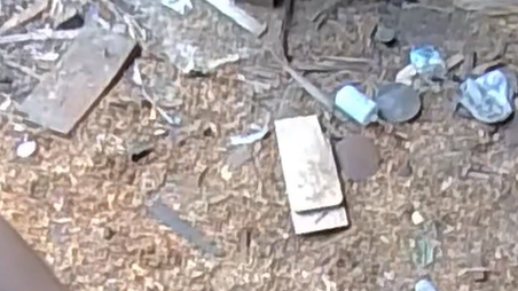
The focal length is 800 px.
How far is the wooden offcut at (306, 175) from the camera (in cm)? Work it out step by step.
Edge pixels: (299, 116), (323, 233)
Actual span ≈ 23.6 cm
Span in the image = √((323 - 299)² + (233 - 116)²) = 119 px
Distance = focal length · actual span / span in the image = 800 · 23.6 / 119 = 158.7 cm
